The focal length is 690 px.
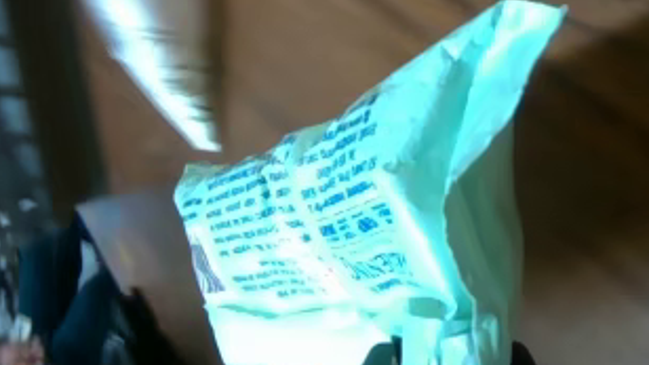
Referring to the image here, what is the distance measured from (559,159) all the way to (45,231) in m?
0.502

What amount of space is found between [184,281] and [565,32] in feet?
1.170

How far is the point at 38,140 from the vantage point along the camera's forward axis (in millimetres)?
528

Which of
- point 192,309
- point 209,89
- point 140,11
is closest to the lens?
point 140,11

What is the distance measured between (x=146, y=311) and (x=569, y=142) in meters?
0.502

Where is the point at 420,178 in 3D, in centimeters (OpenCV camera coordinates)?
(1.1, 0.0, 7.7)

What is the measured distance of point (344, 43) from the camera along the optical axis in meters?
0.192

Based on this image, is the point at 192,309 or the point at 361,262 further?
the point at 192,309

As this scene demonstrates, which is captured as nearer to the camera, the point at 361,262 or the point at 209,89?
the point at 361,262

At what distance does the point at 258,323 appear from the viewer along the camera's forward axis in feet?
0.396

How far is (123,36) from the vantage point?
0.870 ft

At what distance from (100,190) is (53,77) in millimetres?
110

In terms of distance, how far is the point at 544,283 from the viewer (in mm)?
147

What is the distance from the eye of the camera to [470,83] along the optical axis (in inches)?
3.19

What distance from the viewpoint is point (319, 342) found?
4.24 inches

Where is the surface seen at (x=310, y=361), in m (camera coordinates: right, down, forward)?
(-0.001, 0.028, 0.111)

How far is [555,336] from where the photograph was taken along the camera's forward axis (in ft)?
0.489

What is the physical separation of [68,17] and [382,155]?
1.554 feet

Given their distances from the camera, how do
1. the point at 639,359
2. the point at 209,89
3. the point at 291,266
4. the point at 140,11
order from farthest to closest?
1. the point at 209,89
2. the point at 140,11
3. the point at 639,359
4. the point at 291,266

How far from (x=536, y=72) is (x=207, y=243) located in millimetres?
70

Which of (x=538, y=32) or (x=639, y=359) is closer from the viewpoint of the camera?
(x=538, y=32)

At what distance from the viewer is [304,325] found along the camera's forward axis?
0.110 metres

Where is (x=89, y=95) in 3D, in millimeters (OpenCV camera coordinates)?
(-169, -65, 540)
